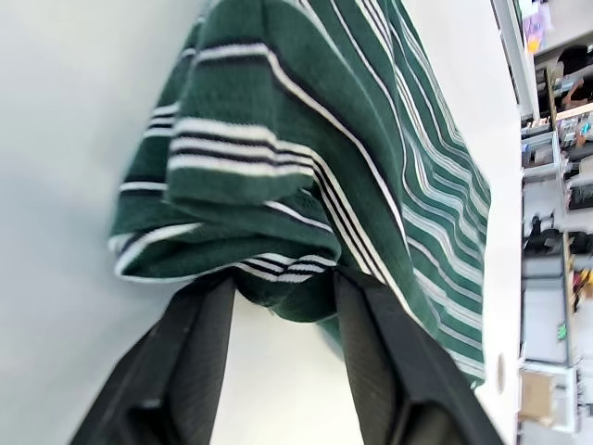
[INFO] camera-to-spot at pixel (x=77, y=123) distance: 7.8 cm.
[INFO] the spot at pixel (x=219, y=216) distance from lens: 7.4 cm.
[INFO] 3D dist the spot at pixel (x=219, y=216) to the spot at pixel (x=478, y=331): 26.9 cm.
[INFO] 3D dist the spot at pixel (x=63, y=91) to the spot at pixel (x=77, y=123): 0.9 cm.
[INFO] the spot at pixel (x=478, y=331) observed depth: 25.0 cm.
